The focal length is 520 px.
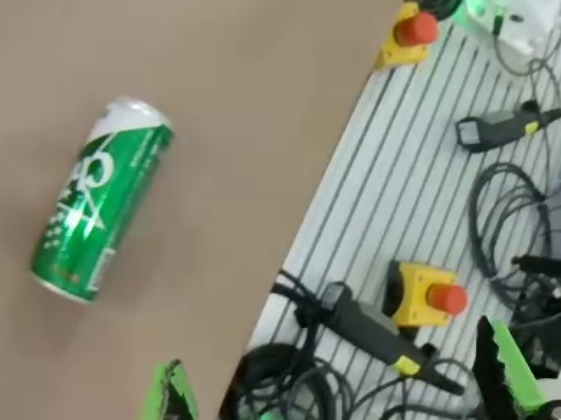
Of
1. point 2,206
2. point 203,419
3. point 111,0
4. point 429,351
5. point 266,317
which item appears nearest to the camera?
point 2,206

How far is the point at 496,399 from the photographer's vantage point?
0.116 meters

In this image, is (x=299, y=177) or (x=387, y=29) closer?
(x=299, y=177)

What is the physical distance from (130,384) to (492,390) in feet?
1.079

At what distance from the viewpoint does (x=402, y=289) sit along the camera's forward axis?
65.2 centimetres

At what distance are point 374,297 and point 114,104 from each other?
444 millimetres

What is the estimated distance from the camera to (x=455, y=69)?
714 mm

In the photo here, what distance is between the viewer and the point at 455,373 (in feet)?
2.386

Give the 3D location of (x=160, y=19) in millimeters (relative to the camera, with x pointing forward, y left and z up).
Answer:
(390, 99, 150)

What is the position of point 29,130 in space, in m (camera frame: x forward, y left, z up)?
(0.345, 0.183, 0.057)

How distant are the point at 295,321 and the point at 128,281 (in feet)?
0.910

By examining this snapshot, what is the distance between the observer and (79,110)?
363 millimetres

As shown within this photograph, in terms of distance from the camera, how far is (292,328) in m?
0.613

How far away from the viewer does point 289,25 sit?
446mm

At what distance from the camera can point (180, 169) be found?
1.320 ft

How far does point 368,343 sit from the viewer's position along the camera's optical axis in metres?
0.611

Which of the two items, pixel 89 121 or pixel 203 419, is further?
pixel 203 419

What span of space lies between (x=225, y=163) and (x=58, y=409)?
23.6cm

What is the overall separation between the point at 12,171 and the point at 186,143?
0.137m

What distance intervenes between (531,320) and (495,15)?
19.89 inches

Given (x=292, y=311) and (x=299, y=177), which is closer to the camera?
(x=299, y=177)

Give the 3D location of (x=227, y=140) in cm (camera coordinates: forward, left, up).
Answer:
(42.1, 4.3, 5.6)

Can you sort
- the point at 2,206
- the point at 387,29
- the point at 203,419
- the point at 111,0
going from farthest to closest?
1. the point at 387,29
2. the point at 203,419
3. the point at 111,0
4. the point at 2,206
